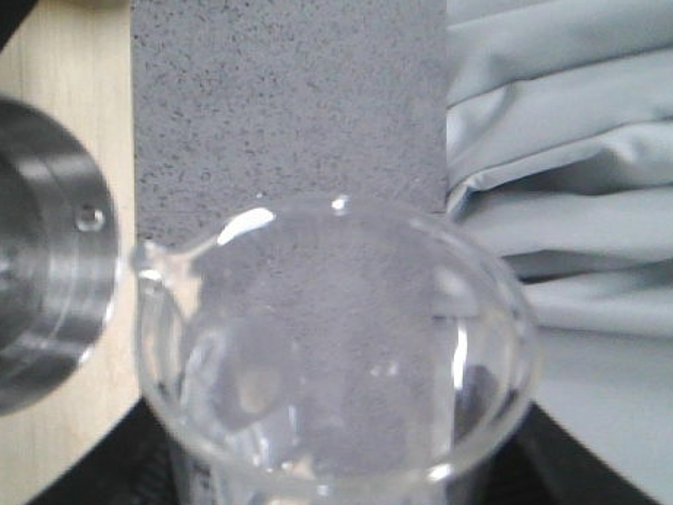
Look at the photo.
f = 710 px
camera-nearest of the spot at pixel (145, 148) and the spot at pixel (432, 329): The spot at pixel (432, 329).
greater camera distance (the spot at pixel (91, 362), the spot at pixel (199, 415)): The spot at pixel (91, 362).
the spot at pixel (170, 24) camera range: 32.3 centimeters.
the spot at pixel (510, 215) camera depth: 53.5 centimeters.
